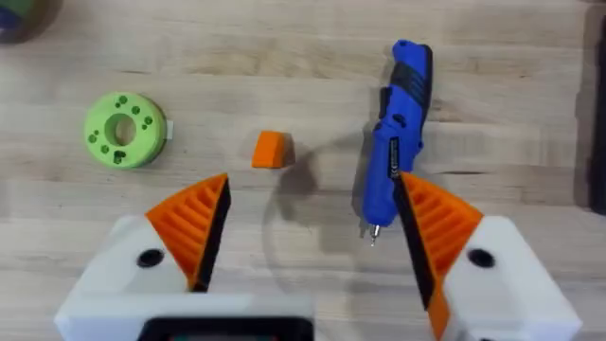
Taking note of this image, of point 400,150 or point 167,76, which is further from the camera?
point 167,76

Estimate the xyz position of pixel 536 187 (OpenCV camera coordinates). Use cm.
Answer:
(26.6, 2.5, 40.1)

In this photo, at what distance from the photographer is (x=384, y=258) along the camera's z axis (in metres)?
0.405

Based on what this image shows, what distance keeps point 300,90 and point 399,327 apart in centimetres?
30.1

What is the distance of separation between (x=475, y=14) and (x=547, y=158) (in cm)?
18.8

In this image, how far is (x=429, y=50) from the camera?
1.234ft

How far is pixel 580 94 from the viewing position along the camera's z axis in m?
0.401

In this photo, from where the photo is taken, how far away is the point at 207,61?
41.5 cm

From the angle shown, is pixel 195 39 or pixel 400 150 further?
pixel 195 39

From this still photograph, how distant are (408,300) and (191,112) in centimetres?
33.9

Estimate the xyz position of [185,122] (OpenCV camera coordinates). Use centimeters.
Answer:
(-14.6, -5.1, 41.5)

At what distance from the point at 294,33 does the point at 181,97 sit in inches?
6.13

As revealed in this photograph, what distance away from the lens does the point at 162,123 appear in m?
0.404

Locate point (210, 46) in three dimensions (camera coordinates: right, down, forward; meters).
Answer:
(-0.116, -0.143, 0.415)

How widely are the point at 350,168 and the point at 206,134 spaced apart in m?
0.176

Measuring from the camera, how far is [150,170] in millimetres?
416

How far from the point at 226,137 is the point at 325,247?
0.574 feet

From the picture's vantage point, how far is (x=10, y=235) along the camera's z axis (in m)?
0.421

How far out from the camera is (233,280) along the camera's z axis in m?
0.411

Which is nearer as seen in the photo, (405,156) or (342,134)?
(405,156)

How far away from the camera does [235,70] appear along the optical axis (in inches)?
16.29
